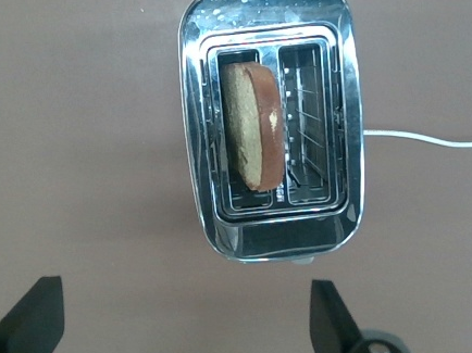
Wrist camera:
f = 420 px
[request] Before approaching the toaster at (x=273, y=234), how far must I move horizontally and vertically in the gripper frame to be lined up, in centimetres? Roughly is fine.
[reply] Right 6 cm and down 5 cm.
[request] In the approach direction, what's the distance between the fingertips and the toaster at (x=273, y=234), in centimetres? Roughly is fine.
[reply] About 21 cm.
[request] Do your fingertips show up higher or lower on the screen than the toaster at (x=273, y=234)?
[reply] Lower.
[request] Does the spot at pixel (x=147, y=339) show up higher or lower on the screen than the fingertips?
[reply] Lower.
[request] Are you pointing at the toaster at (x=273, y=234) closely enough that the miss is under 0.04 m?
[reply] No
